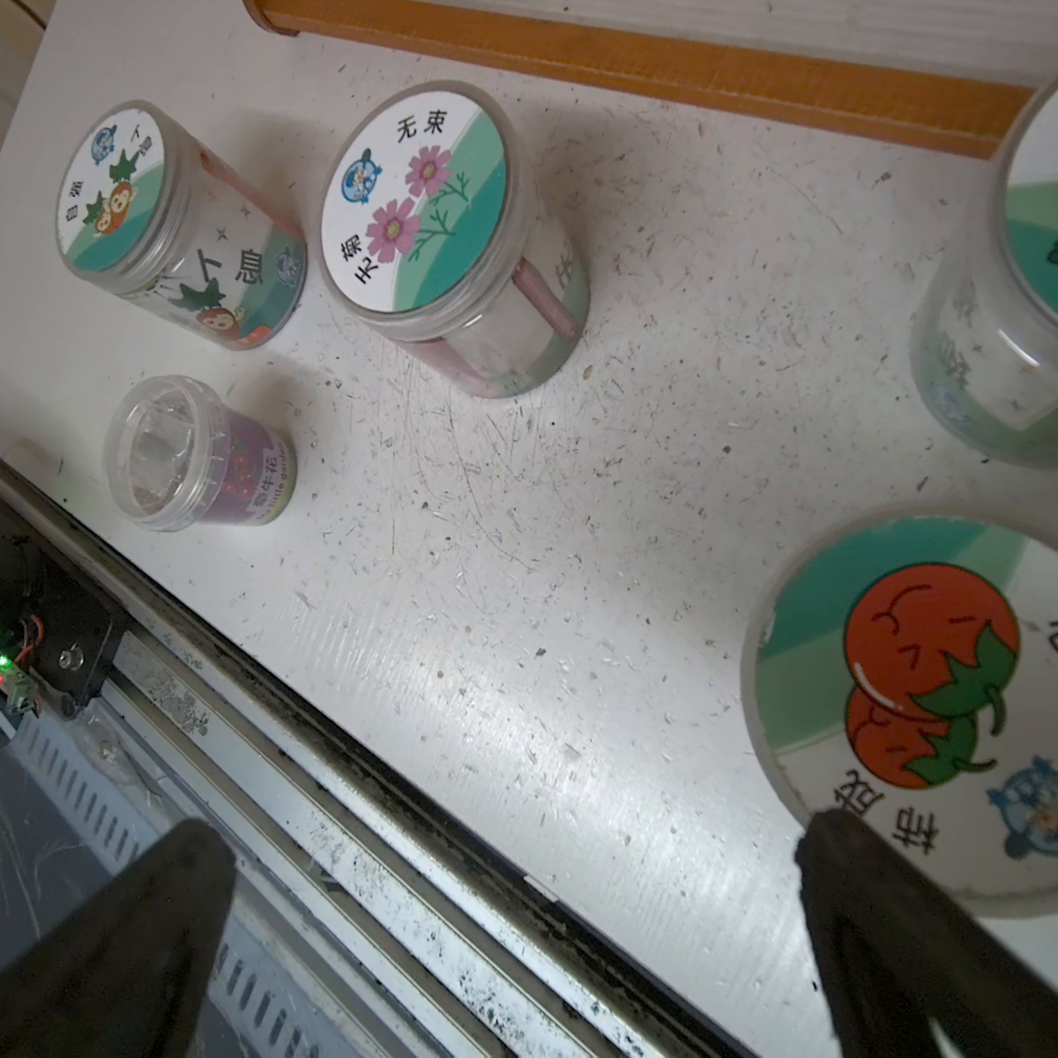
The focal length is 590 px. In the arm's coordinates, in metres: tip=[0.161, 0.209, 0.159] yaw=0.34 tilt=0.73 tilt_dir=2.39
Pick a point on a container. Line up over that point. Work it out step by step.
Container: pixel (450, 255)
Spot straight below the gripper: (654, 721)
Error right in the picture ≈ -0.048 m
Error up in the picture ≈ 0.149 m
Picture right, in the arm's axes = (cos(yaw), sin(yaw)) = (cos(0.34), sin(0.34)) = (0.943, 0.333)
Picture up, in the arm's axes = (-sin(yaw), cos(yaw)) = (-0.333, 0.943)
Move = error right × picture right + error up × picture up = -0.048 × (0.943, 0.333) + 0.149 × (-0.333, 0.943) = (-0.095, 0.125) m
Goal = tip + move = (0.161, 0.209) + (-0.095, 0.125) = (0.066, 0.334) m
Distance to move = √((-0.095)² + 0.125²) = 0.157 m
Lined up already (within 0.02 m)? 0.157 ≥ 0.02, so no
